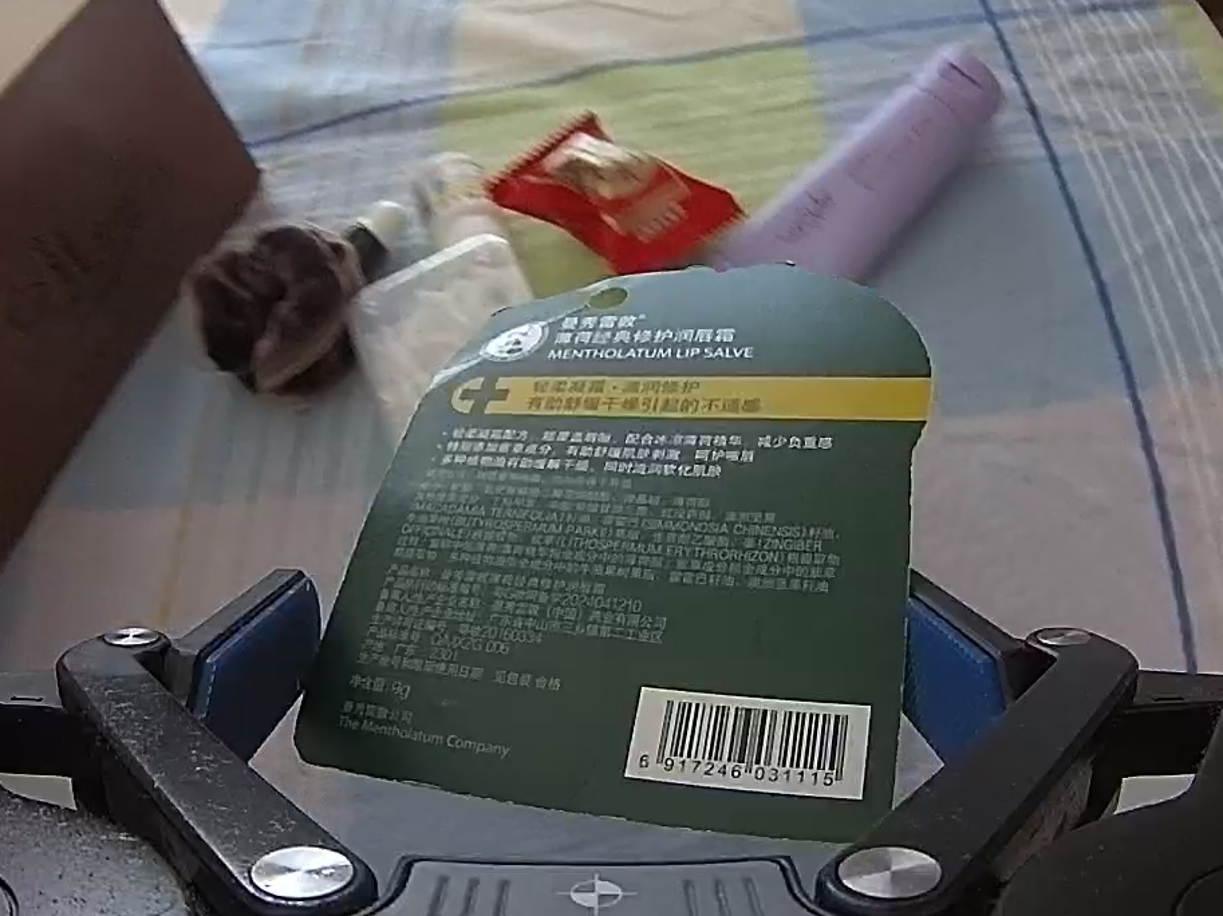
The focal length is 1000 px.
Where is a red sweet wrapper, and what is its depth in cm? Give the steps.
Position in the image: (631, 206)
Endpoints: (586, 246), (642, 150)
Span in the image = sqrt((642 - 586)^2 + (246 - 150)^2) = 111 px
Physical span: about 3.7 cm
Depth = focal length * physical span / span in the image = 1000 * 3.7 / 111 = 33.3 cm
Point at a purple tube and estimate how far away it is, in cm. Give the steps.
Position in the image: (839, 218)
Endpoints: (836, 146), (906, 227)
Span in the image = sqrt((906 - 836)^2 + (227 - 146)^2) = 107 px
Physical span: about 3.5 cm
Depth = focal length * physical span / span in the image = 1000 * 3.5 / 107 = 32.7 cm
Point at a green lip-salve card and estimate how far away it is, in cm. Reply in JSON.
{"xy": [631, 568], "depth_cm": 13.4}
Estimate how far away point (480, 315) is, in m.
0.302
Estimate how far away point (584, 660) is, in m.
0.126
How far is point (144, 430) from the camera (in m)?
0.341
